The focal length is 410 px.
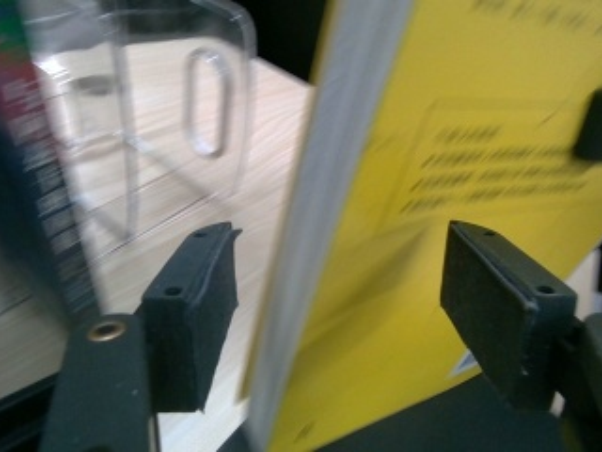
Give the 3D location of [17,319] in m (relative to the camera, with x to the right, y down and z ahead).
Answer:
(-0.152, 0.050, 0.217)

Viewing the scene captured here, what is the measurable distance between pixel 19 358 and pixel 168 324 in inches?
7.22

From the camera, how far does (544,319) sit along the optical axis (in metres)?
0.07

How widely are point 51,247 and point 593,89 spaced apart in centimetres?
18.6

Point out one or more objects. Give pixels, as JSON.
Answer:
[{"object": "yellow cover", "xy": [484, 161]}]

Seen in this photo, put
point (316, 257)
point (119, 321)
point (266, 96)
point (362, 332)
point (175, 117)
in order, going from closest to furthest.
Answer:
point (119, 321) → point (316, 257) → point (362, 332) → point (175, 117) → point (266, 96)

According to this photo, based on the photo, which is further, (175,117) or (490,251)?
(175,117)

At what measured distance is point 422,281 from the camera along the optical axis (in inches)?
5.38

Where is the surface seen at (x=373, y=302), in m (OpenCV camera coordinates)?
(0.023, 0.024, 0.129)

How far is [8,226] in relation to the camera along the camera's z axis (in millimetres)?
162

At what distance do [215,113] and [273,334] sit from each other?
0.642 ft

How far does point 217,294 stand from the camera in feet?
0.27

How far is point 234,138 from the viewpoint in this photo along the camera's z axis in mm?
282

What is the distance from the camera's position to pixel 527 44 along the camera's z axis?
94mm

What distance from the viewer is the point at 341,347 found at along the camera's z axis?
135mm

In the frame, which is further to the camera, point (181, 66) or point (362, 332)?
point (181, 66)

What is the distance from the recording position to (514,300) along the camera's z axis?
0.07 m

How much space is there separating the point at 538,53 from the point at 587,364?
2.90 inches
